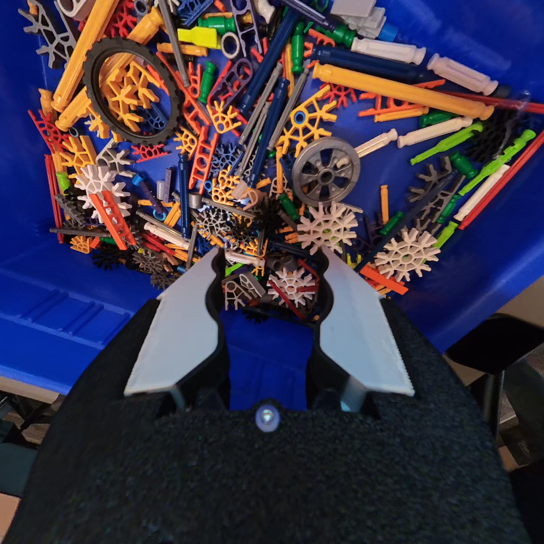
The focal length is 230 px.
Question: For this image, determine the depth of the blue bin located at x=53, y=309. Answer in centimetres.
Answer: 14.1 centimetres

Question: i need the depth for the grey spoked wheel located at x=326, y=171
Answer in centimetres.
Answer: 12.8 centimetres

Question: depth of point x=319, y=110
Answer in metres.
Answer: 0.118 metres

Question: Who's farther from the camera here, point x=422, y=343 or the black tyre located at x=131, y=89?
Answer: the black tyre located at x=131, y=89

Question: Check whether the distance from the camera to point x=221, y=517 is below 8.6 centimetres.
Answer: yep

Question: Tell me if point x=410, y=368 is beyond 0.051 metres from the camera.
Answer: yep

